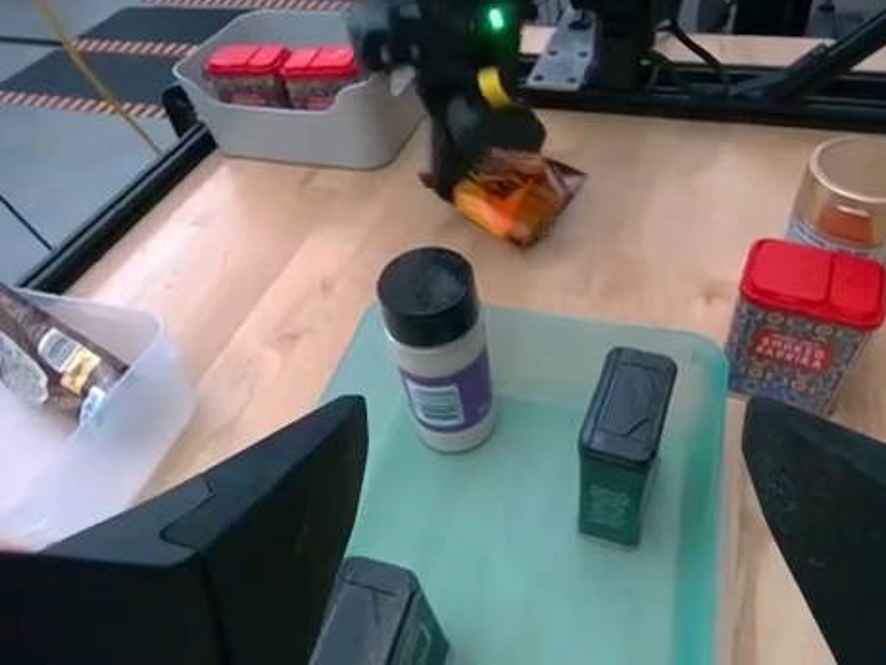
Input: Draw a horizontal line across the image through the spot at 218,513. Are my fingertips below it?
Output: No.
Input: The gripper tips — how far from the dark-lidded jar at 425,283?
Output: 17.6cm.
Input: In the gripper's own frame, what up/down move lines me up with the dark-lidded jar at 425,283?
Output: Down 2.2cm.
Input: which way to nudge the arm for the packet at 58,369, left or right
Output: Left.
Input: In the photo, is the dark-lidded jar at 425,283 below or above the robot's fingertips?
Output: Above.
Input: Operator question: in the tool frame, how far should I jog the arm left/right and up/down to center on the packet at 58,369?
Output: Left 26.2cm and down 8.9cm.
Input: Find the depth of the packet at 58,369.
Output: 35.3cm.
